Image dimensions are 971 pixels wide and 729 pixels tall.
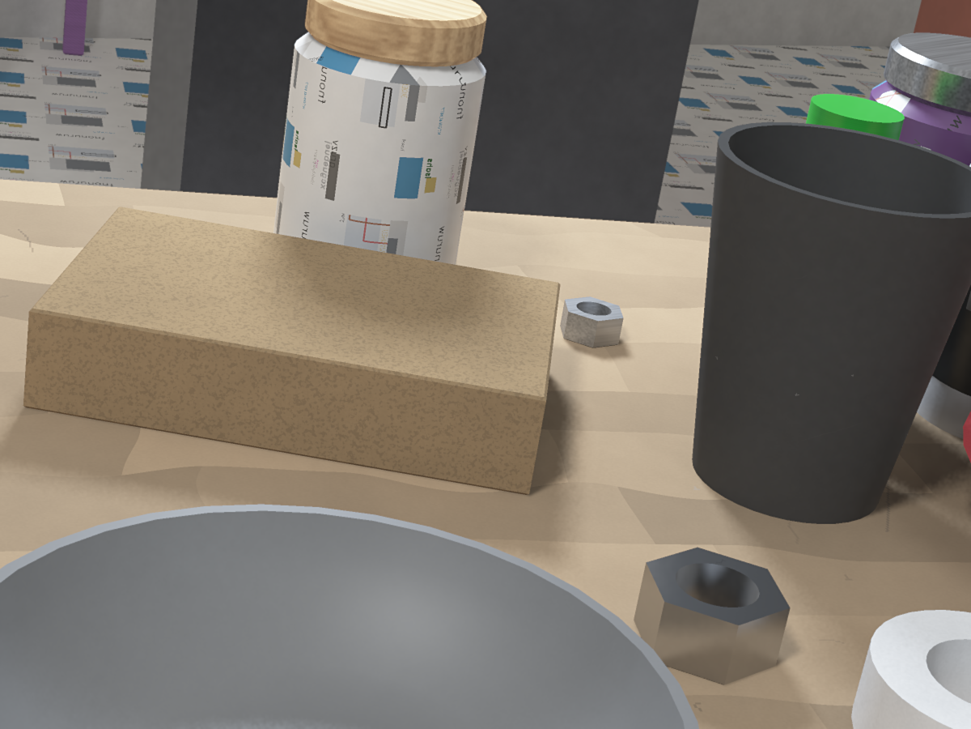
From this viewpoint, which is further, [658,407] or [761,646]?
[658,407]

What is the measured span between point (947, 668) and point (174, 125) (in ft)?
4.260

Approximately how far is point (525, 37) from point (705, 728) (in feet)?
4.043

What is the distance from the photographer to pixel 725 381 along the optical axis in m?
0.525

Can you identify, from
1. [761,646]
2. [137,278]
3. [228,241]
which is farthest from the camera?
[228,241]

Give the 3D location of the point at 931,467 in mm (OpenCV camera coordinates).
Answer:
(140, 32, 580)

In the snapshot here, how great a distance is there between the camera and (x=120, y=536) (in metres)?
0.401

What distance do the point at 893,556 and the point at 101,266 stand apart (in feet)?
0.801

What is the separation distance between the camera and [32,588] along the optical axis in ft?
1.253

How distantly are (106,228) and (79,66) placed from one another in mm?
2744

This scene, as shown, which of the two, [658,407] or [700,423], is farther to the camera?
[658,407]

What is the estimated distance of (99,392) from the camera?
51.7 cm

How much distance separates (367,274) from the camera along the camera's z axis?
0.573 m

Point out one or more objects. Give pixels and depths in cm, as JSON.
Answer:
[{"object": "nut", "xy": [591, 321], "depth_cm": 62.5}, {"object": "jar", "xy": [383, 125], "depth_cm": 58.8}]

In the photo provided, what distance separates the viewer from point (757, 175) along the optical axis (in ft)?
1.623

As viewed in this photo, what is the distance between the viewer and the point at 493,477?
518mm

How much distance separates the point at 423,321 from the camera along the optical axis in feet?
1.786

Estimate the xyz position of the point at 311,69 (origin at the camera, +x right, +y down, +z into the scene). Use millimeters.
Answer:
(-56, -95, 592)
